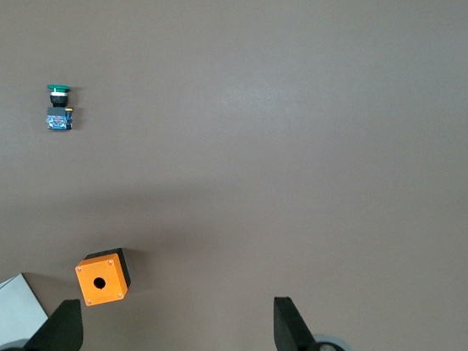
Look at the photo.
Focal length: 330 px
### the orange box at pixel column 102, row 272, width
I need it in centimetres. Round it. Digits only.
9

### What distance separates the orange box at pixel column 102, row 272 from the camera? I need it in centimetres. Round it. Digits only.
58

